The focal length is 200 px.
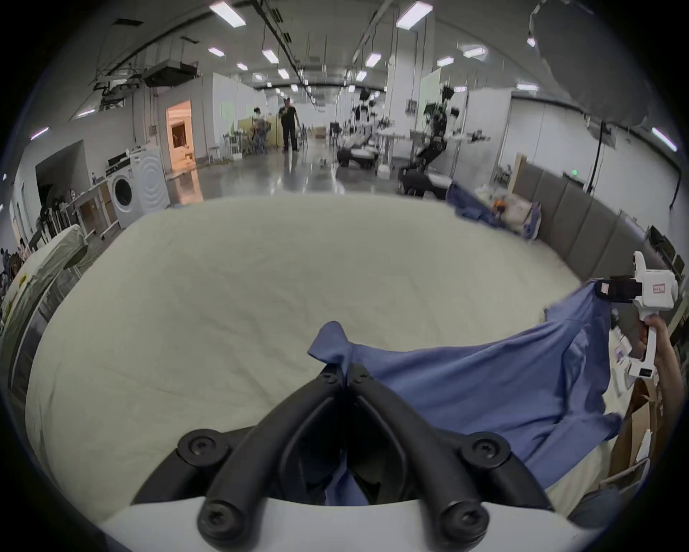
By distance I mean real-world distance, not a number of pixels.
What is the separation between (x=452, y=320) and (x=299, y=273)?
0.340 meters

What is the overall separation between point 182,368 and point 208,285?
8.85 inches

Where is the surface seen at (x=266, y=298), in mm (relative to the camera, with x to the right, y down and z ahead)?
(-157, 44, 387)

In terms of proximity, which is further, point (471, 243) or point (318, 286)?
point (471, 243)

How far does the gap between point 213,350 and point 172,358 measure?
0.087 meters

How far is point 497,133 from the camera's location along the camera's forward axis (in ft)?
5.222

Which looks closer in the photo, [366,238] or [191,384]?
[191,384]

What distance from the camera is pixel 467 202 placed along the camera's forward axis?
0.853m

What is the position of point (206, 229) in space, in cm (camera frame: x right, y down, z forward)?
(-56.3, -19.2, 69.1)

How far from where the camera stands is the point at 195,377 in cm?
23.2

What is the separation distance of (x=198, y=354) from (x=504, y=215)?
1.208m

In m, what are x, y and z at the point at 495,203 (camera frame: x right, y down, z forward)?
(0.750, -0.366, 0.796)

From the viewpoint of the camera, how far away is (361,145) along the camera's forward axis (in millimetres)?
3327

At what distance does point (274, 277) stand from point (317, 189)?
326.0 centimetres

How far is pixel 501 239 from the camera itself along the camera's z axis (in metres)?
0.717

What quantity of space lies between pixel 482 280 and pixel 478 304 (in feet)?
0.371

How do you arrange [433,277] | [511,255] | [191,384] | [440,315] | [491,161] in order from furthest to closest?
[491,161] → [511,255] → [433,277] → [440,315] → [191,384]

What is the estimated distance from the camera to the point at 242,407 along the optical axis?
0.212 meters

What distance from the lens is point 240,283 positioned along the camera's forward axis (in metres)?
0.422

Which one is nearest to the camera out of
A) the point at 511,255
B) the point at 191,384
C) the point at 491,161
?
the point at 191,384

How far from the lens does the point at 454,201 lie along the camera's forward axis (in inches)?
34.32

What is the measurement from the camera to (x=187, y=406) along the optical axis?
0.630ft

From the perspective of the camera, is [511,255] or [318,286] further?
[511,255]
